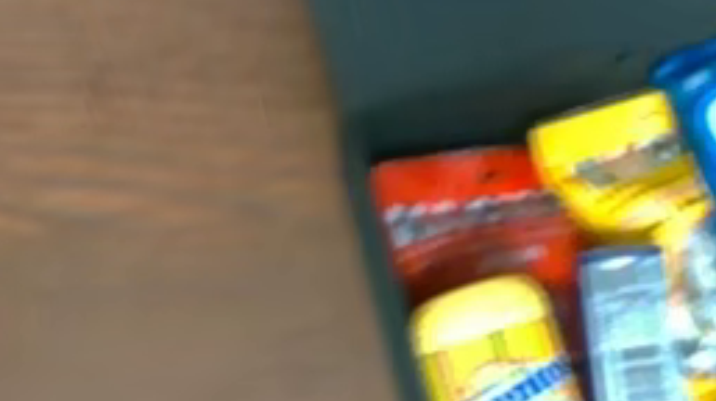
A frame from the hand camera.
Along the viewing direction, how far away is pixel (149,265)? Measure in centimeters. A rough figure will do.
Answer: 43 centimeters.
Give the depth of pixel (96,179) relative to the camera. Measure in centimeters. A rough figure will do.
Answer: 45 centimeters.
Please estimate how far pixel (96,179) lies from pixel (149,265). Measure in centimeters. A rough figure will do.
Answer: 5 centimeters.
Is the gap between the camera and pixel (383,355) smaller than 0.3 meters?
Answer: No.
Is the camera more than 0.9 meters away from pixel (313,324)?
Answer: No.
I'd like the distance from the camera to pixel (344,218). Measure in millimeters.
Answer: 442 millimeters.
